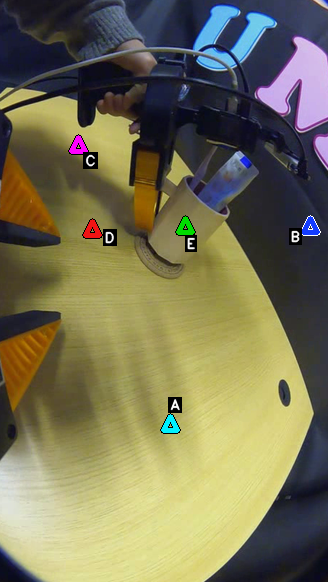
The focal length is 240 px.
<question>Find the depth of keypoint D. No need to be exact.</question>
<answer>11 inches from the camera.</answer>
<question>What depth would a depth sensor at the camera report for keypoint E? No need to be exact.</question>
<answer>I'd say 10 inches.</answer>
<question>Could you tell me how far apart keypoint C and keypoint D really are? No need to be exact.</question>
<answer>Looks like 11 inches.</answer>
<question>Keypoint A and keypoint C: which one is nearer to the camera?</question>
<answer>Keypoint A is closest.</answer>
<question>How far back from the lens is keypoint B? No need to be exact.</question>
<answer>14 inches or so.</answer>
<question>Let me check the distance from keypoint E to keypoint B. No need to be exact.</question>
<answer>13 inches</answer>
